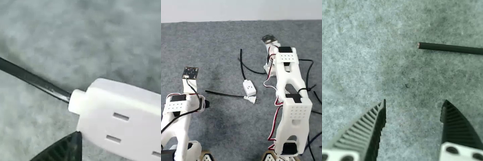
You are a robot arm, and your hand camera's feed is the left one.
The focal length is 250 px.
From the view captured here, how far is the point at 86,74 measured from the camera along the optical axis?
127 millimetres

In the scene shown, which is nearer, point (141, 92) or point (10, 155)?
point (141, 92)

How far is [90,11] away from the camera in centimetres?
12.1

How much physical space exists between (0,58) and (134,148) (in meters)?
0.077

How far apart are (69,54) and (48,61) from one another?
11 millimetres

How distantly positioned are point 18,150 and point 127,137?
0.061 meters

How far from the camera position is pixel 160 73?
0.126 m

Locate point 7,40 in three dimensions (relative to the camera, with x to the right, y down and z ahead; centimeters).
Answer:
(-3.4, -1.9, 12.5)

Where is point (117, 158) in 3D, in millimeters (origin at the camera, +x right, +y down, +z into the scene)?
(21, 44, 137)

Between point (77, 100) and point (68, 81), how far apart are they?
1.7 centimetres

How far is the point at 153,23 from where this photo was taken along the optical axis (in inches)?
4.75

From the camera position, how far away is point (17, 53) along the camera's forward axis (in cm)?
12.6

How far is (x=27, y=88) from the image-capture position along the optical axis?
0.130 m

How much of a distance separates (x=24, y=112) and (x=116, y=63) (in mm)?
54

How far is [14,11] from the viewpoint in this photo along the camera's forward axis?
0.122 m

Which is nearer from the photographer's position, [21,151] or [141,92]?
[141,92]

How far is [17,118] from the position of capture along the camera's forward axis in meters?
0.134

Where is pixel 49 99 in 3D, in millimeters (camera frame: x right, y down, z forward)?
(-16, 10, 131)

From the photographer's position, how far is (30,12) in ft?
0.400

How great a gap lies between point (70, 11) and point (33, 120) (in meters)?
0.058
